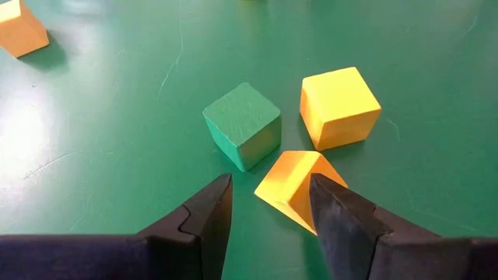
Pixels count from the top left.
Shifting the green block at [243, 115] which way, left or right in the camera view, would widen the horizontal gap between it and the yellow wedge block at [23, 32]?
Right.
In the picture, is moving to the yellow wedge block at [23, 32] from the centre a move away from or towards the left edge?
Towards.
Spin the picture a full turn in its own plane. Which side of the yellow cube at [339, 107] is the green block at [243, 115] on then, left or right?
Left.
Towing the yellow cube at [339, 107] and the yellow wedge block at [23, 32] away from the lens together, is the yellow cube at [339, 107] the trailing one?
Yes.
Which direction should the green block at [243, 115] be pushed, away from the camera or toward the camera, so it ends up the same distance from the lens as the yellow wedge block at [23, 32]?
Away from the camera.
